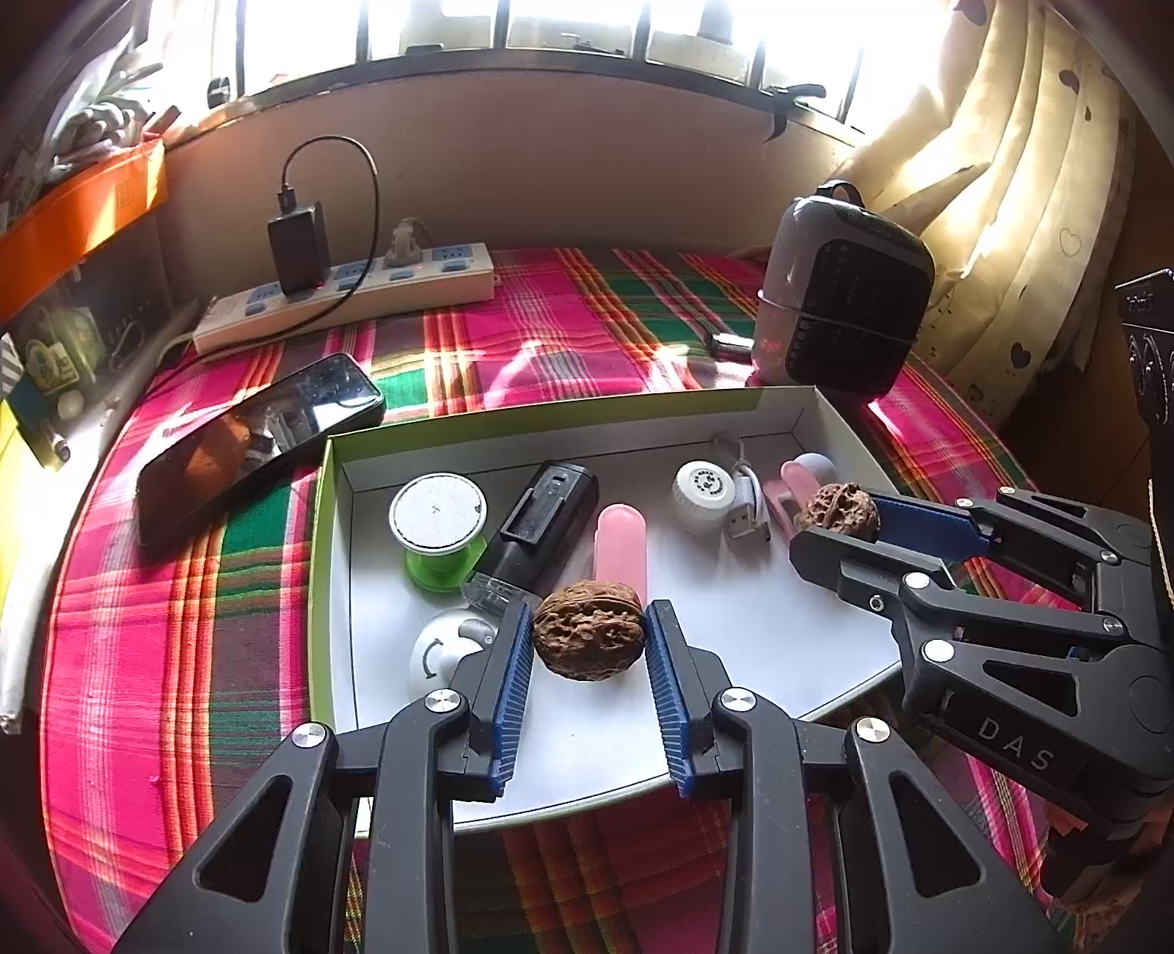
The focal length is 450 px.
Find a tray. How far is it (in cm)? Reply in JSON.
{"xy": [742, 412], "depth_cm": 21.7}
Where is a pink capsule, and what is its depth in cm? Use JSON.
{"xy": [621, 547], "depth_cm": 15.5}
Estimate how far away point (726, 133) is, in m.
0.355
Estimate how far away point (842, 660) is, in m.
0.159
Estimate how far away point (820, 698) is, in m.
0.148
